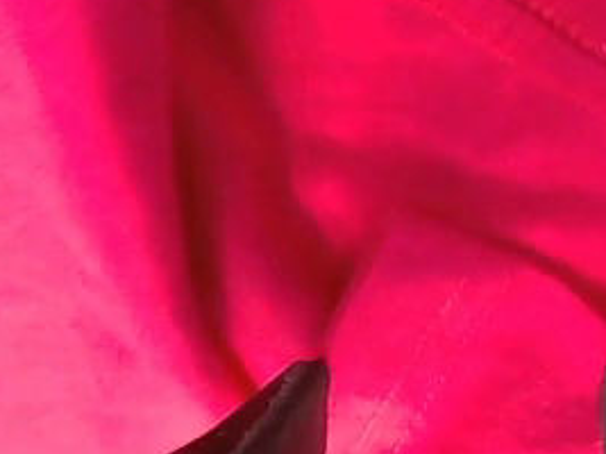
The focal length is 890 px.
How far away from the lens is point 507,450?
0.15 meters

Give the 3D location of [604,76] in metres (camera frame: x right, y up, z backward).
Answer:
(0.041, 0.021, -0.117)

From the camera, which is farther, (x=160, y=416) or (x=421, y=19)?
(x=160, y=416)

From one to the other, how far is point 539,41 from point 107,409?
0.12 meters

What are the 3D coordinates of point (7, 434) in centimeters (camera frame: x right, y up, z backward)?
(-6.5, -4.7, -21.4)

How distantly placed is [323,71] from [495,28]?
1.06 inches

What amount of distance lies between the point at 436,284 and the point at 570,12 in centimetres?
4.9

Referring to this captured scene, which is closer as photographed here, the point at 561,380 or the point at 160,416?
the point at 561,380

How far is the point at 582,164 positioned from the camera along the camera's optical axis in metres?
0.13

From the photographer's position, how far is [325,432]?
0.463 ft

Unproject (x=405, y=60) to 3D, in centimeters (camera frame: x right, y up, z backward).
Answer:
(1.5, 2.4, -12.8)

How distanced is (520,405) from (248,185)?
59 mm

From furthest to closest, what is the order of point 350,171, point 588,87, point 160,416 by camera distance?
1. point 160,416
2. point 350,171
3. point 588,87

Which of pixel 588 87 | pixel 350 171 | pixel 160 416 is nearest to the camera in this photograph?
pixel 588 87

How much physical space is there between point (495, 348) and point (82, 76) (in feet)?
0.25

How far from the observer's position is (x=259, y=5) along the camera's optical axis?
13.1 centimetres

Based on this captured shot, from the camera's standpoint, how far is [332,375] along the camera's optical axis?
0.15 m

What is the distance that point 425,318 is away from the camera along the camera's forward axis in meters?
0.14

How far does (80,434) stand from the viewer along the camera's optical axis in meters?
0.21

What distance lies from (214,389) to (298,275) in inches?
1.19

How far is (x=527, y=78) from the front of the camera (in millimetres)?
123

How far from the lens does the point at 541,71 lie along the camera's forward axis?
4.76 inches
